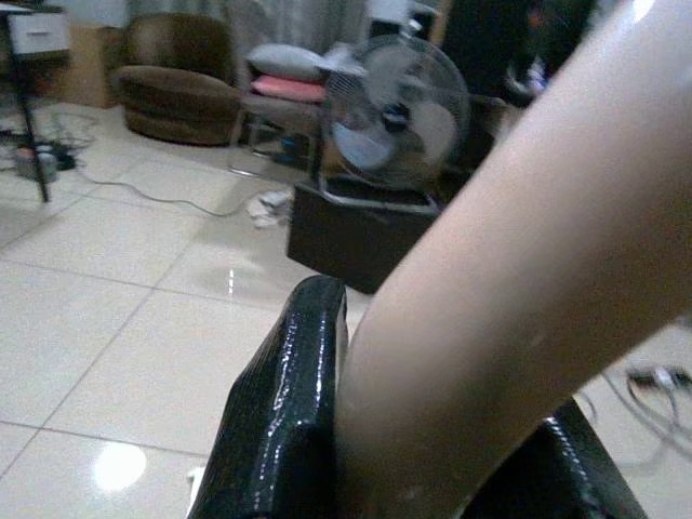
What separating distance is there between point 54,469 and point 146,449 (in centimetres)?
15.3

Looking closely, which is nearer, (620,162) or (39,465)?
(620,162)

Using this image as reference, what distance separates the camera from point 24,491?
76.5cm

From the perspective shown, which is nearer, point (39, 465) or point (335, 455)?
point (335, 455)

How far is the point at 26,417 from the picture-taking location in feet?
2.85

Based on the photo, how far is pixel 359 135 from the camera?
1276mm

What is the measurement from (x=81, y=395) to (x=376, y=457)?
106.9 centimetres

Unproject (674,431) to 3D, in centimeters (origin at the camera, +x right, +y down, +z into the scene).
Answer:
(83.4, 45.1, 111.9)

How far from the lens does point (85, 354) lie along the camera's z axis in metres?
1.01

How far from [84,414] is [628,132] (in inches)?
42.11

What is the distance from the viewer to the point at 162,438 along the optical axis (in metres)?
0.87

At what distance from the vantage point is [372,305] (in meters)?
0.06

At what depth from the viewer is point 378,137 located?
4.147 ft

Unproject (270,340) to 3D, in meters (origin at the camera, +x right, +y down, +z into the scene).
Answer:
(-0.012, 0.014, 0.070)

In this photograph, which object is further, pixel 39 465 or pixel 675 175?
pixel 39 465

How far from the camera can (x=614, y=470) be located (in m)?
0.06

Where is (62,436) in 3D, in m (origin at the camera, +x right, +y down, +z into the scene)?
(-0.555, 0.352, 0.850)

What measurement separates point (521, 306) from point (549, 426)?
0.02m

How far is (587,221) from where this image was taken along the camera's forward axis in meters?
0.05

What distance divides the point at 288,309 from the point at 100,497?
0.92 m

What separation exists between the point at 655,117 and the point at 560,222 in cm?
1.5
